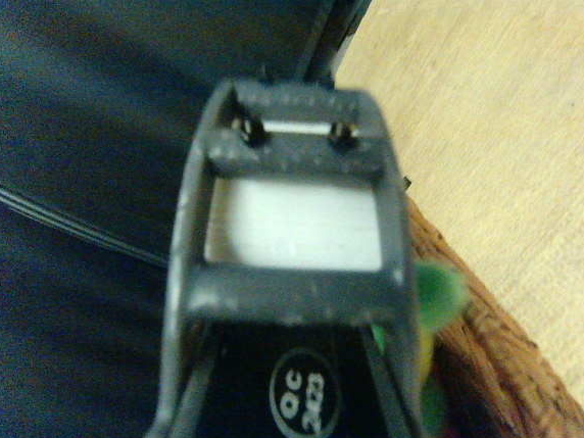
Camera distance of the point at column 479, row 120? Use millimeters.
217 millimeters
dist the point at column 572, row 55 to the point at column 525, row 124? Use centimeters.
4.7 centimeters
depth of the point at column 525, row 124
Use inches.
7.3 inches
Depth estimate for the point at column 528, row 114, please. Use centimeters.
18.5 centimeters
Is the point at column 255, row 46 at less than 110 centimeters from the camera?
yes
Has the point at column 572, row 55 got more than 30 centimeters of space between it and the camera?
no
